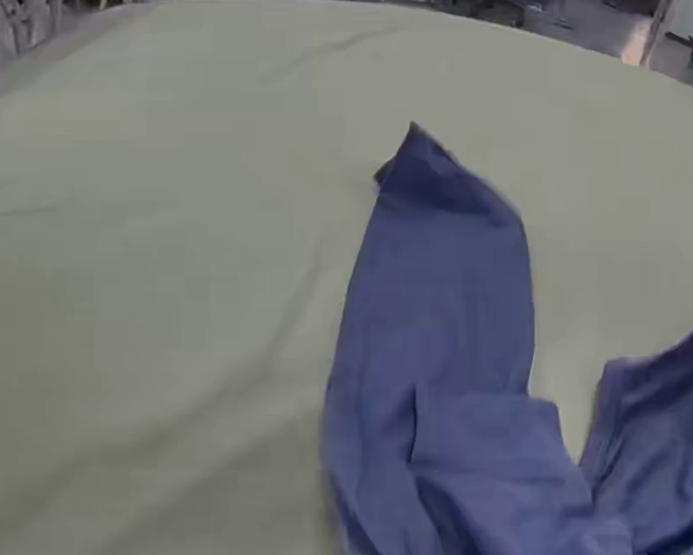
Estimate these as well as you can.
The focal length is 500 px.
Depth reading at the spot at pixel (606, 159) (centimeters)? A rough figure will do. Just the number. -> 53
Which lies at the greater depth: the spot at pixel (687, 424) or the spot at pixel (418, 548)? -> spot at pixel (687, 424)
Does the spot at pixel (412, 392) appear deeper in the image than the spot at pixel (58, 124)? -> no
